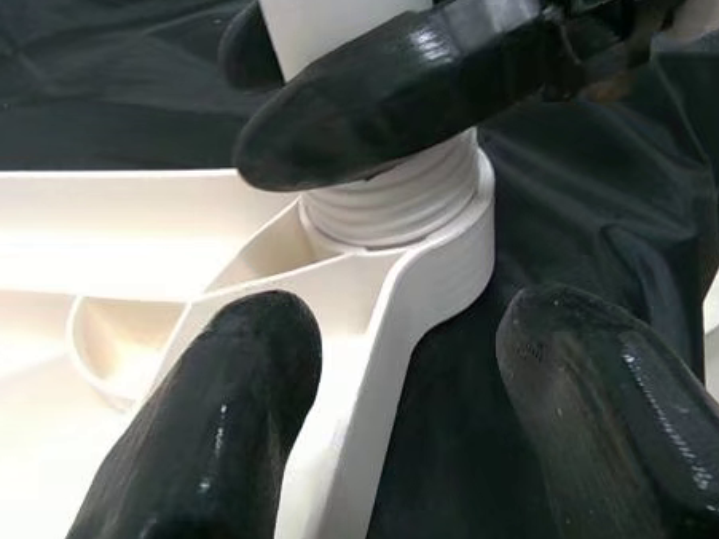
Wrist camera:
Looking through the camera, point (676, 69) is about 24.6 cm away.
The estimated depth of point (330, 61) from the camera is 13.4 cm.
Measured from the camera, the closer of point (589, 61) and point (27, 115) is point (589, 61).
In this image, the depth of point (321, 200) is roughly 16.5 cm.
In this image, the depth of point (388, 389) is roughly 15.3 cm.
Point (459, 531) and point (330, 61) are 10.6 cm apart.
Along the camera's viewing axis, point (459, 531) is 14.5 cm out.
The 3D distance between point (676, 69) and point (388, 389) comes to 17.9 cm.
